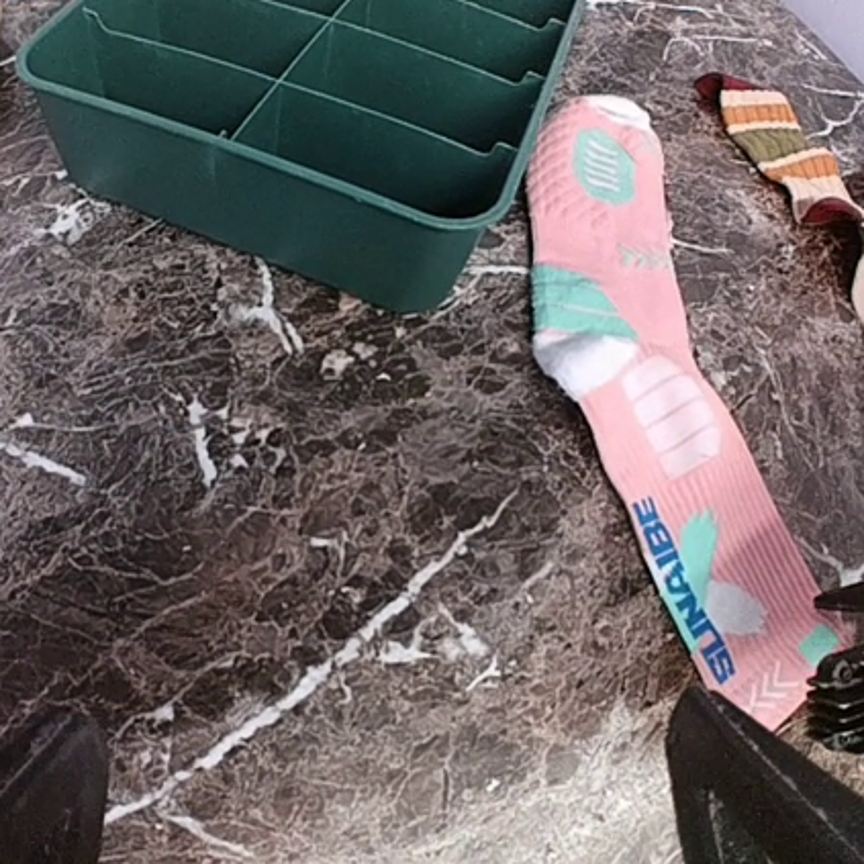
If you were aiming the camera, would you swing it left or right to put the pink sock at <738, 587> dead centre?
Right
Which vertical rule-of-thirds line is the pink sock at <738, 587> farther from: left or right?
Left
